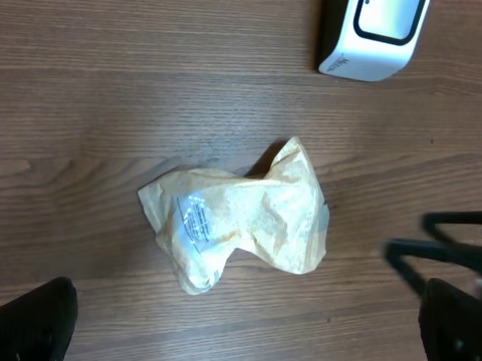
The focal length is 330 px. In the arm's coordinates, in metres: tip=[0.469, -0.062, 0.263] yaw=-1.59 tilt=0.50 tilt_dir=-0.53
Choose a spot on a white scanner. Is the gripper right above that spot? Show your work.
White scanner: pixel (370, 26)
Spot straight below the gripper: (181, 209)
Error right in the image ≈ 0.180 m
Error up in the image ≈ 0.184 m
Image right, in the arm's axes = (cos(yaw), sin(yaw)) = (cos(-1.59), sin(-1.59)) = (-0.019, -1.000)
Image up, in the arm's axes = (-sin(yaw), cos(yaw)) = (1.000, -0.019)
Move = error right · image right + error up · image up = 0.180 · (-0.019, -1.000) + 0.184 · (1.000, -0.019) = (0.181, -0.183) m
New position = tip + move = (0.469, -0.062) + (0.181, -0.183) = (0.650, -0.245) m
Distance to move = √(0.181² + (-0.183)²) = 0.257 m
Lined up (within 0.02 m)? 0.257 ≥ 0.02, so no
